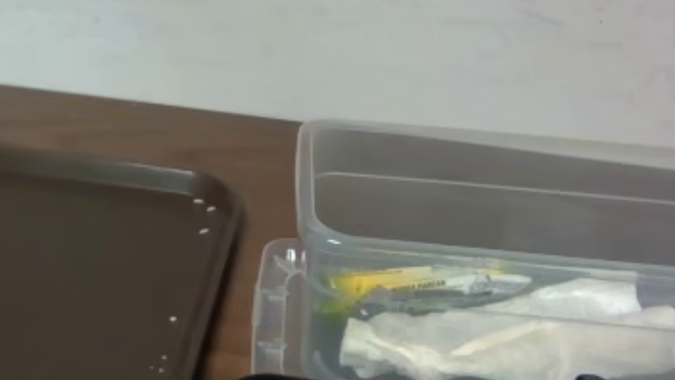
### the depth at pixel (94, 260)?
around 381 millimetres

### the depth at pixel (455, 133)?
around 616 millimetres

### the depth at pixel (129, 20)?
around 579 millimetres

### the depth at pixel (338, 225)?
around 402 millimetres

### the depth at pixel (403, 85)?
around 602 millimetres

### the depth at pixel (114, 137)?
around 539 millimetres

